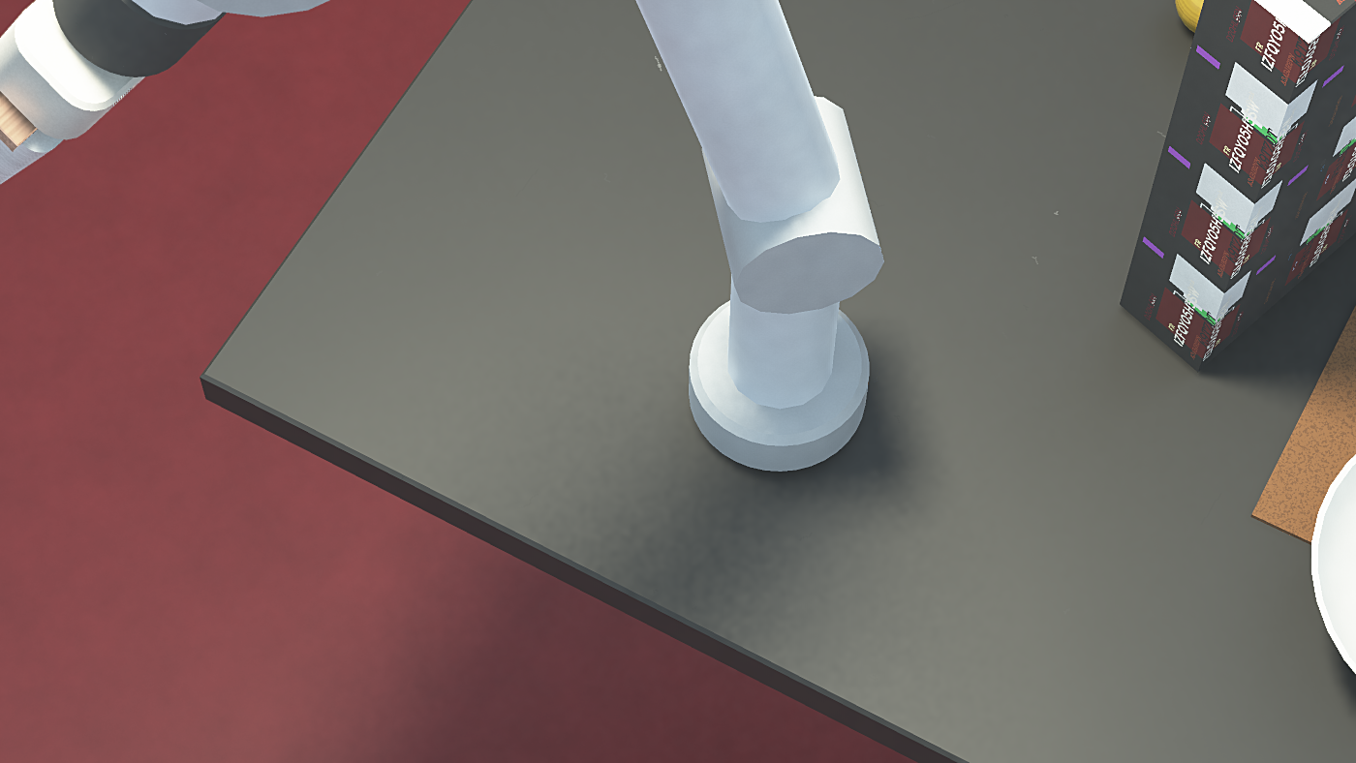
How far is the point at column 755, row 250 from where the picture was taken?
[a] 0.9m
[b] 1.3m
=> b
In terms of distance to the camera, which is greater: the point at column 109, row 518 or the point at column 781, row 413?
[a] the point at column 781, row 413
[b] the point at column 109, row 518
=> b
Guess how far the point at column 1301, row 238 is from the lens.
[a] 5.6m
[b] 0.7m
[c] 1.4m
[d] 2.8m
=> c
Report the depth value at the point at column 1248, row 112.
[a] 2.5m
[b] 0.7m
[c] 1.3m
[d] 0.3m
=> c
